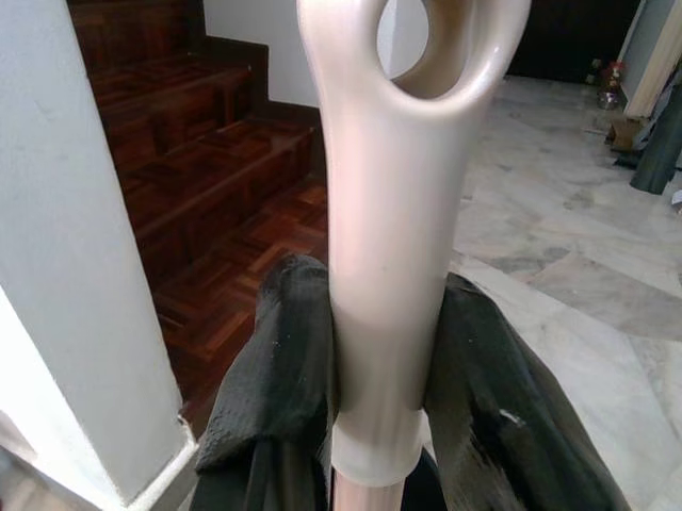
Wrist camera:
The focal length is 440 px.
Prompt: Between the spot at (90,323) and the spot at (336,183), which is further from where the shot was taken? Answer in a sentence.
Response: Of the spot at (336,183) and the spot at (90,323), the one farther from the camera is the spot at (90,323).

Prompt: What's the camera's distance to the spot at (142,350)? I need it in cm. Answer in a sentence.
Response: As far as I can tell, the spot at (142,350) is 55.6 cm from the camera.

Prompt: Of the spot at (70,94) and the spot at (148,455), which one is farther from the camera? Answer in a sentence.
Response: Depth comparison of the spot at (148,455) and the spot at (70,94): the farther is the spot at (148,455).

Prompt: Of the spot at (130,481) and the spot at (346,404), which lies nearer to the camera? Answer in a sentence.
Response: In the comparison between the spot at (130,481) and the spot at (346,404), the closer to the camera is the spot at (346,404).

